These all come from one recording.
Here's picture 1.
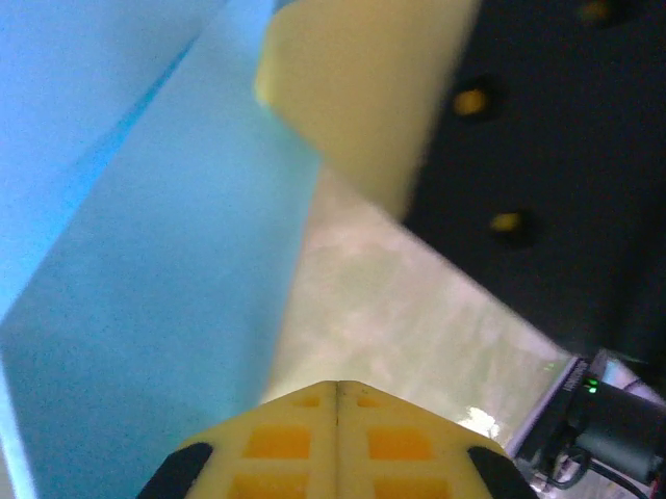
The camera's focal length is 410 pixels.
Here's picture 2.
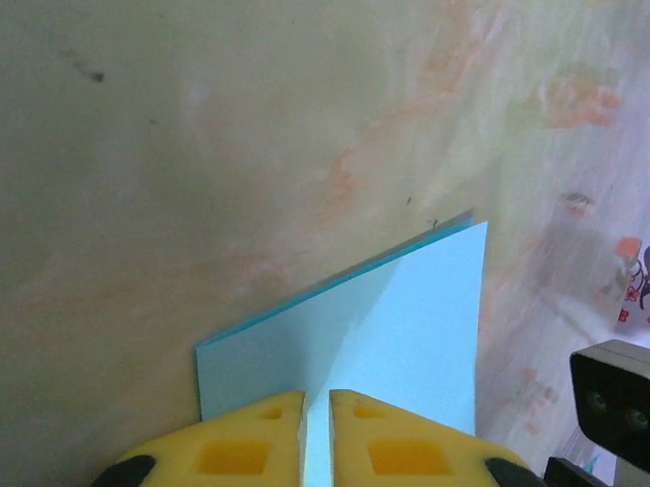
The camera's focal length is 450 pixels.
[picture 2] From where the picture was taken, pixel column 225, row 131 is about 6 cm away.
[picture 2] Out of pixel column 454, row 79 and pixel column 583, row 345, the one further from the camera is pixel column 583, row 345.
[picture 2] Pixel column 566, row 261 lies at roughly 25 cm from the camera.
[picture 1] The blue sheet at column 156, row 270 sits 7 cm from the camera.
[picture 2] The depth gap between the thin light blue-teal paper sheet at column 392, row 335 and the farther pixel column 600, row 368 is 7 cm.
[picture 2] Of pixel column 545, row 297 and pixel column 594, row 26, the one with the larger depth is pixel column 545, row 297.
